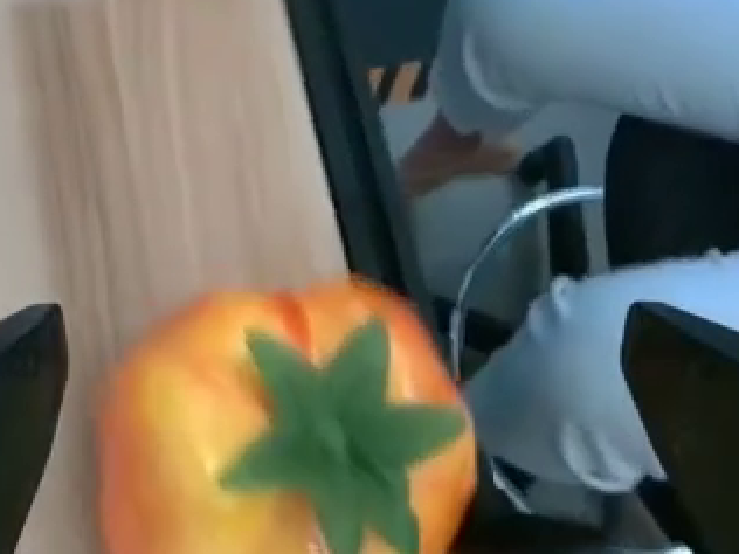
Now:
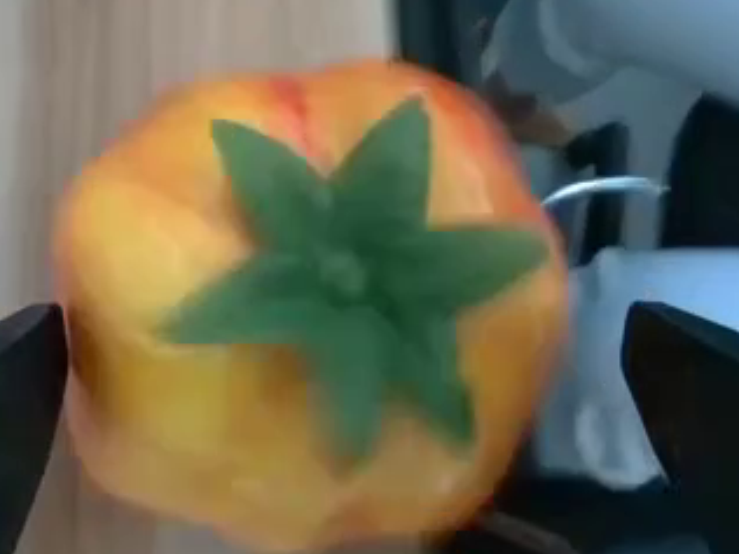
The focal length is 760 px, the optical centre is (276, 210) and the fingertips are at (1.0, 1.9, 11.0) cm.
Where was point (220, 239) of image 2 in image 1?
[244, 410]
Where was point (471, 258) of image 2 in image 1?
[416, 428]
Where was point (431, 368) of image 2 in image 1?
[392, 506]
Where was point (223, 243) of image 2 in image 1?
[246, 414]
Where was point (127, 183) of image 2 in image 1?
[172, 365]
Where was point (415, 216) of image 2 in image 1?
[378, 397]
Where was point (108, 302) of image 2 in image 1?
[160, 457]
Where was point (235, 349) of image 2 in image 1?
[255, 493]
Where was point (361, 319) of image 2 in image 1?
[345, 471]
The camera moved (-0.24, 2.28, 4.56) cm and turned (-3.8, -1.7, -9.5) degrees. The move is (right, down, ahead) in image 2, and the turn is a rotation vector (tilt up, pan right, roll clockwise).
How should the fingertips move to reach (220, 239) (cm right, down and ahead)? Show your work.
Same point in image 1: (244, 410)
Lens distortion: small
Without the rotation = (244, 410) rotated by (3.8, 1.7, 9.5) degrees = (239, 351)
Disparity in y = 351 - 239 = 112 px
Pixels from centre = 351 - 210 = 141 px
Depth = (focal length * move down - pixels from centre * move ahead) / disparity = (760 * 2.28 - 141 * 4.56) / 112 = (1732.8 - 642.96) / 112 = 1089.84 / 112 = 9.7 cm
Right of the camera = (x - centre x) * depth / focal length = (220 - 276) * 9.7 / 760 = -0.7 cm
Down from the camera = (y - centre y) * depth / focal length = (239 - 210) * 9.7 / 760 = 0.4 cm
From the fingertips = (right, down, depth) - fingertips = (-0.7, 0.4, 9.7) - (1.0, 1.9, 11.0) = (-1.7, -1.5, -1.3) cm
If I closed now, would that point be between the fingertips? no
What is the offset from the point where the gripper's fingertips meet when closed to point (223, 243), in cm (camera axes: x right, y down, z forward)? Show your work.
Same point in image 1: (246, 414)
Lens distortion: small
Without the rotation = (246, 414) rotated by (3.8, 1.7, 9.5) degrees = (240, 355)
Disparity in y = 355 - 243 = 112 px
Pixels from centre = 355 - 210 = 145 px
Depth = (focal length * move down - pixels from centre * move ahead) / disparity = (760 * 2.28 - 145 * 4.56) / 112 = (1732.8 - 661.2) / 112 = 1071.6 / 112 = 9.6 cm
Right of the camera = (x - centre x) * depth / focal length = (223 - 276) * 9.6 / 760 = -0.7 cm
Down from the camera = (y - centre y) * depth / focal length = (243 - 210) * 9.6 / 760 = 0.4 cm
From the fingertips = (right, down, depth) - fingertips = (-0.7, 0.4, 9.6) - (1.0, 1.9, 11.0) = (-1.7, -1.5, -1.4) cm
If I closed now, would that point be between the fingertips? no
